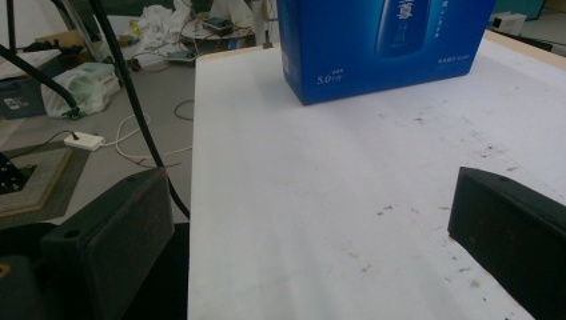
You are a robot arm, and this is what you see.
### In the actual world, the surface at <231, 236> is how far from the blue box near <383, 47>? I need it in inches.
10.2 in.

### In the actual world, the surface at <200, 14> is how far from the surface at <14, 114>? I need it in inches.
80.4 in.

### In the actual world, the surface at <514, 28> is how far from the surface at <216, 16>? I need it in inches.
107.3 in.

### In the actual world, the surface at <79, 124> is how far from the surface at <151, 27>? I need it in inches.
67.1 in.

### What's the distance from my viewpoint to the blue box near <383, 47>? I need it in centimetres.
32.2 cm.

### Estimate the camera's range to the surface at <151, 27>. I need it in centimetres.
326.3 cm.

